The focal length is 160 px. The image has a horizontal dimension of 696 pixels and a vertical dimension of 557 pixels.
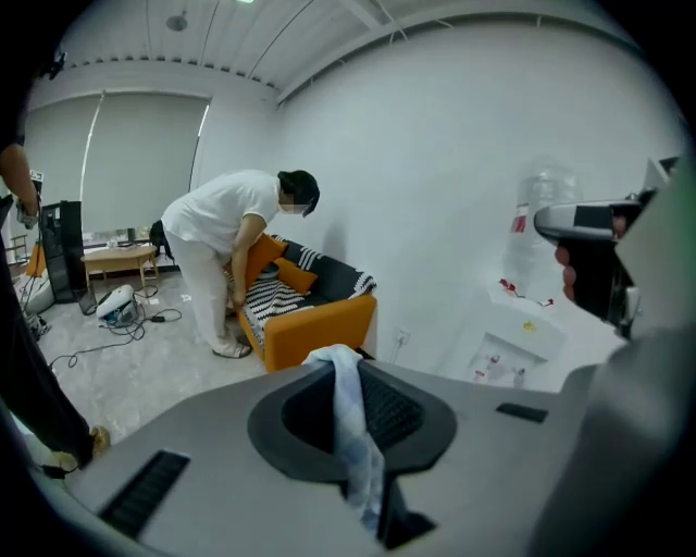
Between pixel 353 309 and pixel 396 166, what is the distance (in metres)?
0.895

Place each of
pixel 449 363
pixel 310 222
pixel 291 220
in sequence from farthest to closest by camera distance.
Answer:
1. pixel 291 220
2. pixel 310 222
3. pixel 449 363

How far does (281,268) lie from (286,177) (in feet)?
2.575

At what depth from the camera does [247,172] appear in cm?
70.5

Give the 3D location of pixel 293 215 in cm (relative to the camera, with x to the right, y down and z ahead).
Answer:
(-59.5, -68.0, 168.1)

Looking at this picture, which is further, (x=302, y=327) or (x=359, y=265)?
(x=359, y=265)

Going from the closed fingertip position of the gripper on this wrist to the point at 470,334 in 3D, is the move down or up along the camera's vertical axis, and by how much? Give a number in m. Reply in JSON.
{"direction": "down", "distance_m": 0.227}

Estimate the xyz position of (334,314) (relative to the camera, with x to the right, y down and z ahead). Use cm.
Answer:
(-6.3, 17.7, 77.3)

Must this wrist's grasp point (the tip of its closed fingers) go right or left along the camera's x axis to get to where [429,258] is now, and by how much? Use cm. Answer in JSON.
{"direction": "right", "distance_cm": 42.0}

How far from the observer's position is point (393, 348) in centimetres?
98.7

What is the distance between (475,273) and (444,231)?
259mm

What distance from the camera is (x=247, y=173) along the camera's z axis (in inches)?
27.44

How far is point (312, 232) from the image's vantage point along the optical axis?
1.456 m

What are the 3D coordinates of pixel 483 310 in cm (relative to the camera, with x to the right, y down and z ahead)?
(63.7, 15.3, 63.5)

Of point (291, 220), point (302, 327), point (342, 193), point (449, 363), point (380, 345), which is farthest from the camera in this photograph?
point (291, 220)

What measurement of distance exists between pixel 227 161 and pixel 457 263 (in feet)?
9.885

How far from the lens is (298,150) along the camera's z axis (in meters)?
1.574

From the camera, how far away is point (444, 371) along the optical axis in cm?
76.7

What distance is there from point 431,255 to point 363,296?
462mm

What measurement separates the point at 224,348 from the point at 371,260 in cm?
114.7

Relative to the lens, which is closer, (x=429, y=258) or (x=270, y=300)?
(x=429, y=258)

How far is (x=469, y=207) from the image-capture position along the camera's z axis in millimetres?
643

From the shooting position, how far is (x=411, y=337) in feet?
2.949

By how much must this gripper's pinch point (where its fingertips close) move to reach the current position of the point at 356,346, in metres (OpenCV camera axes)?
(0.050, 0.416, 0.964)

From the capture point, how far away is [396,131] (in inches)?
32.58

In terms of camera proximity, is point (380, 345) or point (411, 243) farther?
point (380, 345)

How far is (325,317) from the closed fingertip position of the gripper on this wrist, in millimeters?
644
